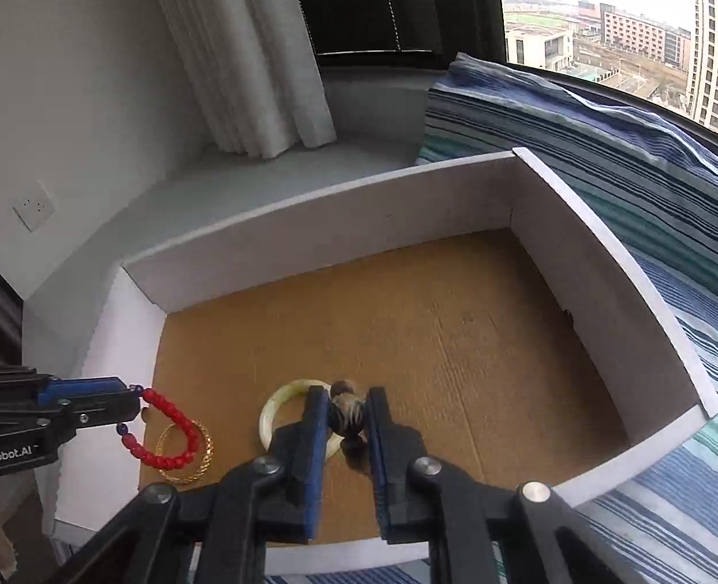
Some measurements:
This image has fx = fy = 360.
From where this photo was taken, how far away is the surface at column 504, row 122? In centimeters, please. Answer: Approximately 40.5 cm.
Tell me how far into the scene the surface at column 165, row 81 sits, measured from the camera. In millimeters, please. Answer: Approximately 661 mm.
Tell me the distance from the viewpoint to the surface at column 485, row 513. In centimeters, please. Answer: 6.0 cm from the camera.
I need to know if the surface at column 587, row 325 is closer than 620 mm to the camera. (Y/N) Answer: Y
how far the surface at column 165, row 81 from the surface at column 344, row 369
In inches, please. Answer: About 32.3 in, straight-line.
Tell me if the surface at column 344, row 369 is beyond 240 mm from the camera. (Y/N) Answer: Y
